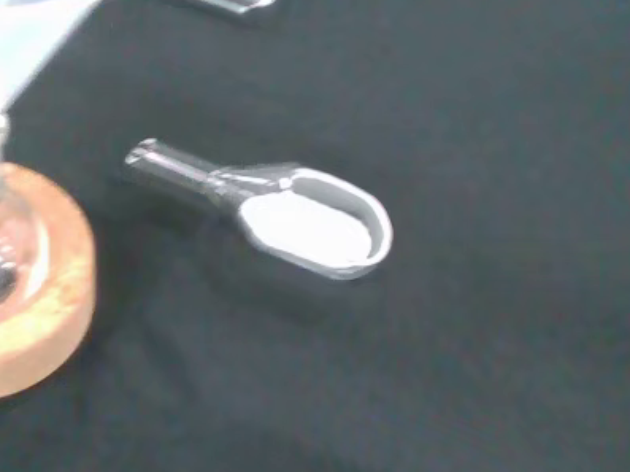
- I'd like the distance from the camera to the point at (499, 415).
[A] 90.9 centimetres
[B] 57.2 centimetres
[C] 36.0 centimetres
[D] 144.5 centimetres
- C
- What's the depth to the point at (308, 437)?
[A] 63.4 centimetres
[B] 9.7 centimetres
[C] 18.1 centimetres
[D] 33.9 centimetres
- D
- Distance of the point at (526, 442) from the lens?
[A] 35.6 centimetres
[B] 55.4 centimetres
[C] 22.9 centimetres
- A
